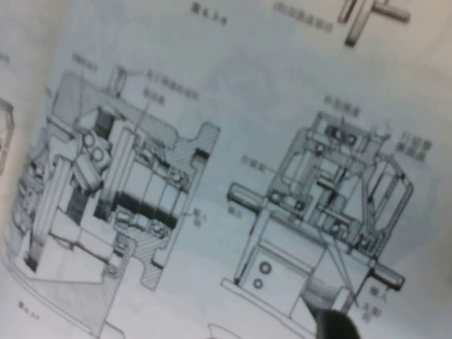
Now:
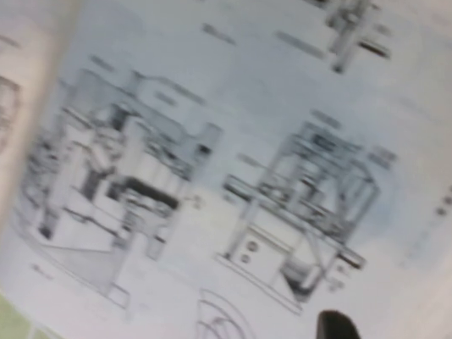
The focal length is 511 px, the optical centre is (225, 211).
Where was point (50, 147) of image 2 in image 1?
[36, 166]
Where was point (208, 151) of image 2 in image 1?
[207, 155]
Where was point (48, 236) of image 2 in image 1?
[34, 268]
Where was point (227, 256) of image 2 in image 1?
[236, 281]
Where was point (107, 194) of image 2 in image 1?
[96, 214]
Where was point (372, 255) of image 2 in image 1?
[412, 272]
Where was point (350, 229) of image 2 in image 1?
[381, 239]
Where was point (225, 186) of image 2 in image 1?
[229, 196]
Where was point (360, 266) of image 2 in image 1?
[398, 287]
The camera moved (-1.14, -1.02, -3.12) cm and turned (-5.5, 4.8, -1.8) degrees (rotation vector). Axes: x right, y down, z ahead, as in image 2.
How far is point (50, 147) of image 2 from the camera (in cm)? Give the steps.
Match in image 1: (36, 166)
Lens distortion: small
With the camera's turn undone = (36, 166) rotated by (5.5, -4.8, 1.8) degrees = (-15, 106)
Shift in x = -15 - 50 = -65 px
Pixels from centre = -15 - 225 = -240 px
Depth = (focal length · move right - pixels from centre · move ahead) / shift = (511 · (-1.14) - (-240) · (-3.12)) / (-65) = (-582.54 - 748.8) / (-65) = -1331.34 / (-65) = 20.5 cm
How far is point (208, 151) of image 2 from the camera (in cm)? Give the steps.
Match in image 1: (207, 155)
Lens distortion: small
With the camera's turn undone = (207, 155) rotated by (5.5, -4.8, 1.8) degrees = (166, 103)
Shift in y = 103 - 151 = -48 px
Pixels from centre = 103 - 211 = -108 px
Depth = (focal length · move down - pixels from centre · move ahead) / shift = (511 · (-1.02) - (-108) · (-3.12)) / (-48) = (-521.22 - 336.96) / (-48) = -858.18 / (-48) = 17.9 cm
